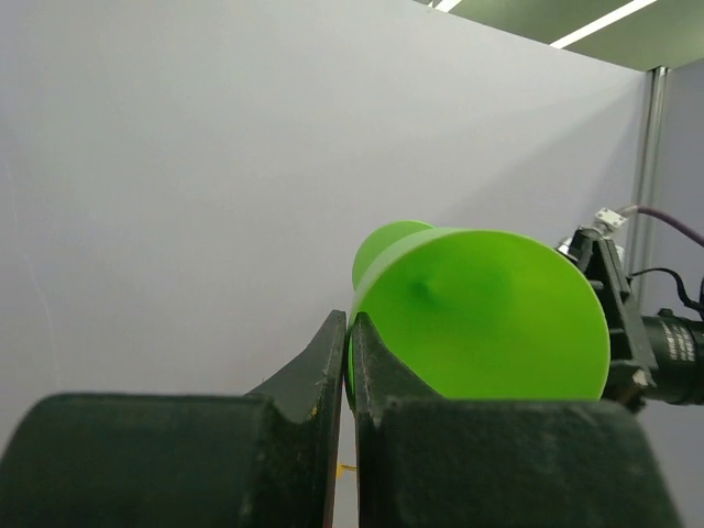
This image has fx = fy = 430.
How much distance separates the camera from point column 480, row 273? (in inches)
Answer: Approx. 6.9 in
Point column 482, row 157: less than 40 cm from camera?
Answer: No
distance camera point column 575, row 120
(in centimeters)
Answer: Approx. 79.8 cm
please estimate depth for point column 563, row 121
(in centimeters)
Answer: Approx. 78.8 cm
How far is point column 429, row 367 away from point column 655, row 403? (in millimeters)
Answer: Approx. 859 mm
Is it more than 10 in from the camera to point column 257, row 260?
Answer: Yes
